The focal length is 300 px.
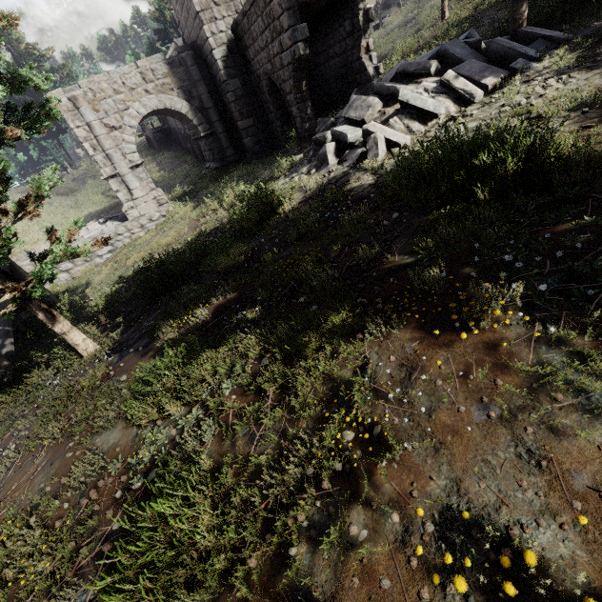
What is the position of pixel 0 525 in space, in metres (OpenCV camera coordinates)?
(-3.81, 2.85, 3.84)

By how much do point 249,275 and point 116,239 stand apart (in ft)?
44.7

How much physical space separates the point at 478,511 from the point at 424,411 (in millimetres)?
642

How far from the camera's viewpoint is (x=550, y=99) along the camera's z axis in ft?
17.4

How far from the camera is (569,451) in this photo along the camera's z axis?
1.85 metres

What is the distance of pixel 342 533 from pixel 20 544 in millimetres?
3852

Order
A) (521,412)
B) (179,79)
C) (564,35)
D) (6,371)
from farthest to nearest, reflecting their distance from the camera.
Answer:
(179,79), (6,371), (564,35), (521,412)

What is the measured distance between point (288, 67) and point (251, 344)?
36.8ft

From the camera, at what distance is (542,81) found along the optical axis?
5.97m

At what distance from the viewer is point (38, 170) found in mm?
49582

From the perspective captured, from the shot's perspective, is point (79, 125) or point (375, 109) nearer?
point (375, 109)

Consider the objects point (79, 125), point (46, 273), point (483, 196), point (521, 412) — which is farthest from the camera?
point (79, 125)

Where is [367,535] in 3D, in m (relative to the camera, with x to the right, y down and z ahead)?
(0.43, 1.53, 1.98)

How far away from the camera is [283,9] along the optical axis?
9.43m

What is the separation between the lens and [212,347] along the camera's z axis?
454 centimetres

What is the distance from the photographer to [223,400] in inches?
147

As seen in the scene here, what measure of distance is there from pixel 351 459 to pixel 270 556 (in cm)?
89

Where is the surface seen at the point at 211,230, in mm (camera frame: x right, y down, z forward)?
(-2958, -2347, 10126)

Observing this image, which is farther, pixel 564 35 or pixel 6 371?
pixel 6 371

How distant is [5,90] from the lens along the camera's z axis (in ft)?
17.7

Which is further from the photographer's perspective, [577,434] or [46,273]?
[46,273]

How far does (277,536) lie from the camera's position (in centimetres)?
228

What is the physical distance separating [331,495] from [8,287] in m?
6.14
